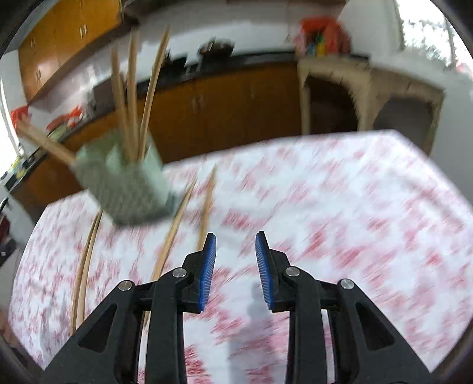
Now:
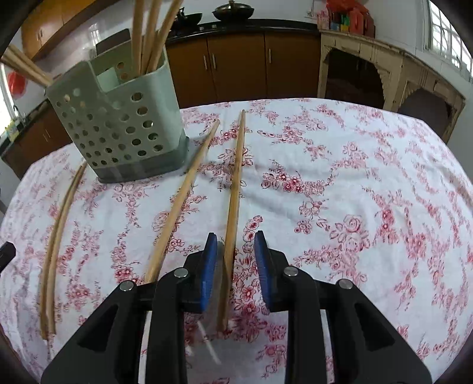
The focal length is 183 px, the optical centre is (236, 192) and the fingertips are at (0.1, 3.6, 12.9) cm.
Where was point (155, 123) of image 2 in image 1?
[149, 192]
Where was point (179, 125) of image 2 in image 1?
[166, 191]
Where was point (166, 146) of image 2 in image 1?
[158, 204]
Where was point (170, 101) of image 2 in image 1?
[157, 175]
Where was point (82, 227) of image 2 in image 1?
[105, 257]
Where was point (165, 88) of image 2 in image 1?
[153, 167]
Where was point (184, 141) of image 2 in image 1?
[171, 197]
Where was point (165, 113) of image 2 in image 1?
[154, 185]
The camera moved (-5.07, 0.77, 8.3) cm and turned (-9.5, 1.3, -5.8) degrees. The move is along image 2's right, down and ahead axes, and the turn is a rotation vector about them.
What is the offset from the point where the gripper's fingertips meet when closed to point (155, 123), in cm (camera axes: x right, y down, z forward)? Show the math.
Match in image 1: (149, 192)
Lens distortion: too large to triangulate
Depth ~ 14.5 cm
Right of the camera ~ -7.3 cm
Down from the camera ~ -6.1 cm
From the fingertips = (right, down, depth) - fingertips = (-7.3, -6.1, 14.5) - (0.1, 3.6, 12.9) = (-7.4, -9.7, 1.6) cm
Between the fingers? no
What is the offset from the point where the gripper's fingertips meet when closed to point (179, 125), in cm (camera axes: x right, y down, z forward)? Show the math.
Match in image 1: (166, 191)
Lens distortion: too large to triangulate
Depth ~ 18.4 cm
Right of the camera ~ -6.3 cm
Down from the camera ~ -7.2 cm
From the fingertips = (right, down, depth) - fingertips = (-6.3, -7.2, 18.4) - (0.1, 3.6, 12.9) = (-6.4, -10.8, 5.5) cm
Between the fingers? no
